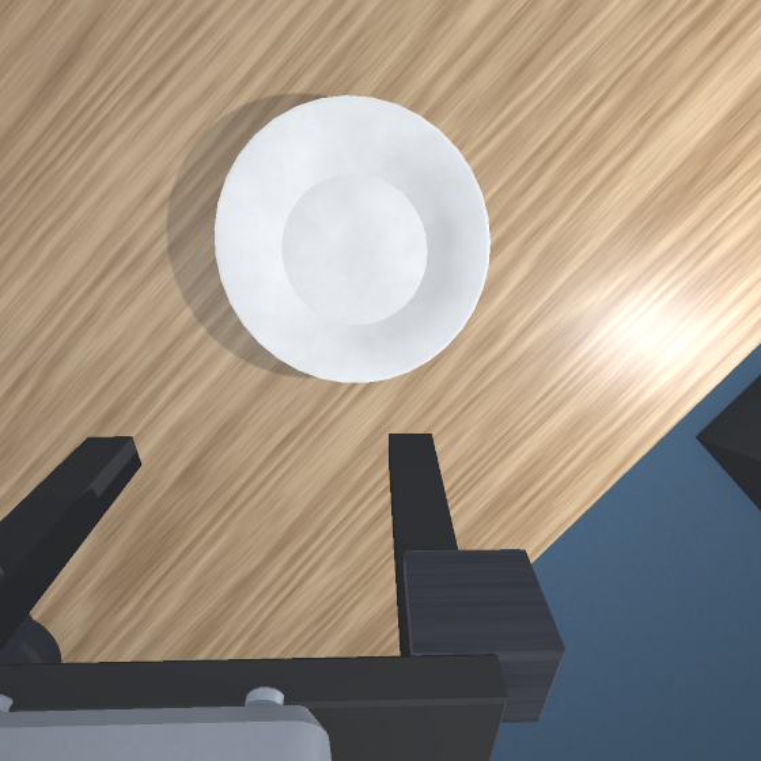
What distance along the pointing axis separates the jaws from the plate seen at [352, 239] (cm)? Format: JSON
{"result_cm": 20.5}
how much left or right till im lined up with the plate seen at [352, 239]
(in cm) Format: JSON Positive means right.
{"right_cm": 1.8}
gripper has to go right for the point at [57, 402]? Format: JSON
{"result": false}
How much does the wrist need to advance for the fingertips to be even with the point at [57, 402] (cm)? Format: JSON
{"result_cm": 16.0}
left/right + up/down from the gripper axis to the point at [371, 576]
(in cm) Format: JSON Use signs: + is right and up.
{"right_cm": 2.9, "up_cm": -23.2}
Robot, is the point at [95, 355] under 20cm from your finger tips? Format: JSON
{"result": false}
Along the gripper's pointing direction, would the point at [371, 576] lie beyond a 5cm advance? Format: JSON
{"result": true}
